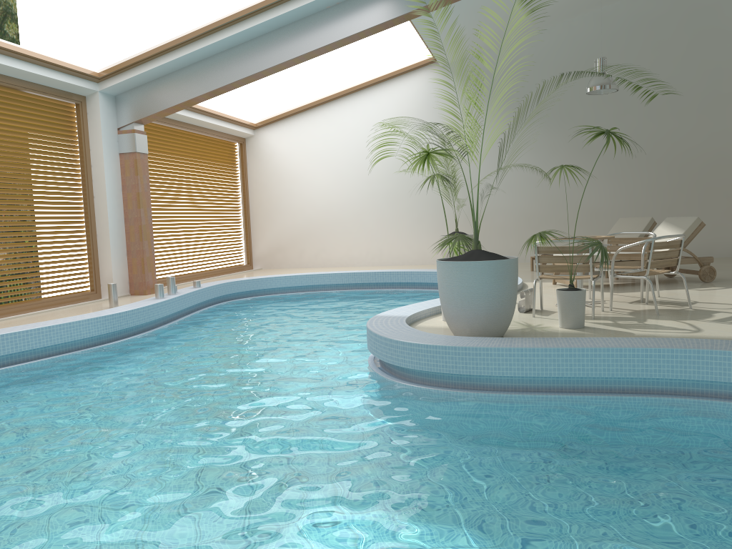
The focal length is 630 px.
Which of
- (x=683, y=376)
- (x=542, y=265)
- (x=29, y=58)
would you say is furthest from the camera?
(x=29, y=58)

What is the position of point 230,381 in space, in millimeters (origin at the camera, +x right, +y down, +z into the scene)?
(-1099, 867, 5141)

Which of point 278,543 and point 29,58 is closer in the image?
point 278,543

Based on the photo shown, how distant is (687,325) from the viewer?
5.30m

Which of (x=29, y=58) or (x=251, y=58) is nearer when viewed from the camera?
(x=29, y=58)

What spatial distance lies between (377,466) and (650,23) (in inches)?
469

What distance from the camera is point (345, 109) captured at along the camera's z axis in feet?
45.4

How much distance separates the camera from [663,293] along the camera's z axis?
7390 mm

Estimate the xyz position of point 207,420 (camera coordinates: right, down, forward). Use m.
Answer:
(-1.03, 0.95, 4.11)

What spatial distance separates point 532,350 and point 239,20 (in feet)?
21.2

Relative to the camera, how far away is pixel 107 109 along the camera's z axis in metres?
9.47

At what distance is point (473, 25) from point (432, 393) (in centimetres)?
859

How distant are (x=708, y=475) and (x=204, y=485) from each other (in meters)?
2.38

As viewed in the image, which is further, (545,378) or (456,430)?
(545,378)

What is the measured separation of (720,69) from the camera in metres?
11.9

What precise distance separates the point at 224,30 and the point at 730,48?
9343 millimetres

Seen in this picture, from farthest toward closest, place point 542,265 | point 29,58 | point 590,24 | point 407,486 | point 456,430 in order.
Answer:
1. point 590,24
2. point 29,58
3. point 542,265
4. point 456,430
5. point 407,486

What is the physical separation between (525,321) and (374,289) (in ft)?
19.4

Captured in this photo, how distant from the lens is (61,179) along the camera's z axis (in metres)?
9.19

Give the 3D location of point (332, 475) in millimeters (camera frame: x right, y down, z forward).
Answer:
(-168, 991, 3134)

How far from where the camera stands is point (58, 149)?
9124 mm

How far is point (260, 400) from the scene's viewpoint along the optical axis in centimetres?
453

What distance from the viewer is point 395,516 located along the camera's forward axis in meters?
2.66
